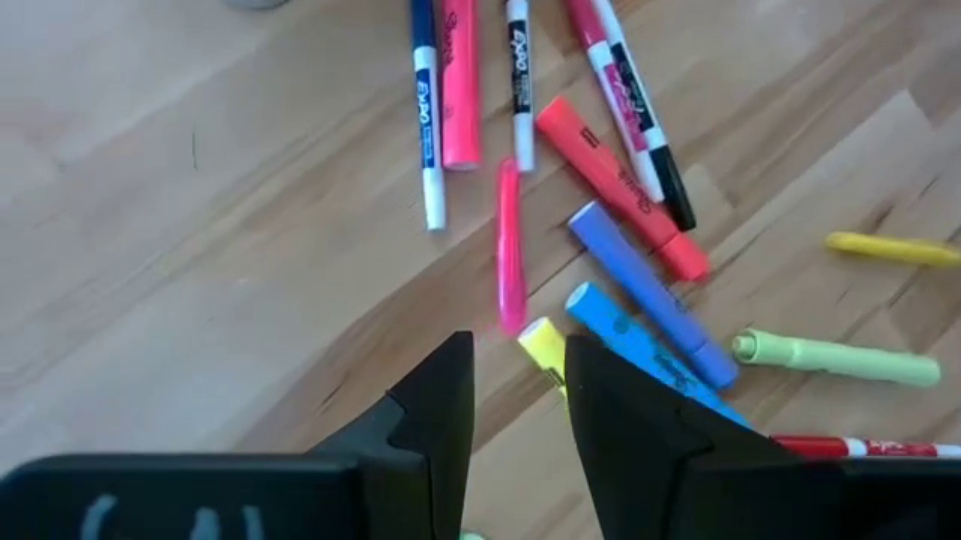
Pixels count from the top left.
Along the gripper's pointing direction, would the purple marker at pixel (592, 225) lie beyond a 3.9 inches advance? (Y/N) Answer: Y.
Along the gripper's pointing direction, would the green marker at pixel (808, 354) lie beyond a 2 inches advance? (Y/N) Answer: Y.
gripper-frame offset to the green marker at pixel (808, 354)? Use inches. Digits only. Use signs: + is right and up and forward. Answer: (6.5, -2.9, 5.3)
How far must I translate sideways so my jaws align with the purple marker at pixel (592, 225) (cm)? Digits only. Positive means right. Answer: 4.4
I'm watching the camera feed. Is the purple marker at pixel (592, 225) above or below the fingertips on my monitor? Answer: Above.
